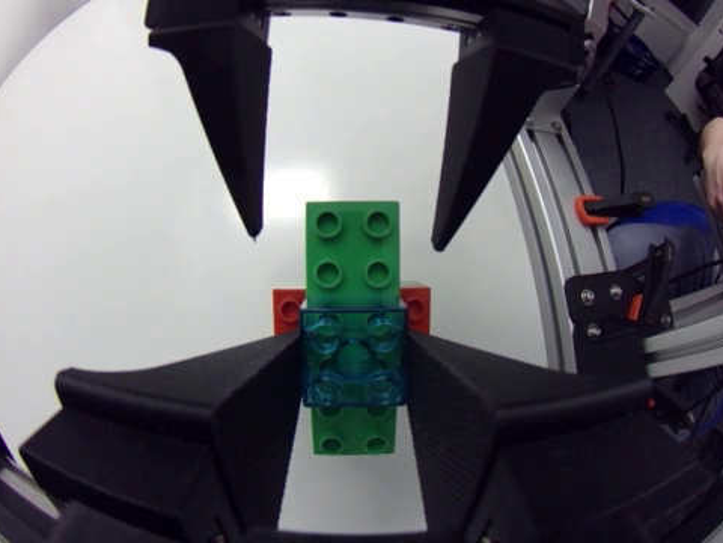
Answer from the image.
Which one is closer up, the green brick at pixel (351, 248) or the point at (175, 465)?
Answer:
Going with the point at (175, 465).
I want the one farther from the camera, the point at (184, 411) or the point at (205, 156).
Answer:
The point at (205, 156) is further.
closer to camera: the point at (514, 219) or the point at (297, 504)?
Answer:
The point at (297, 504) is the nearer one.
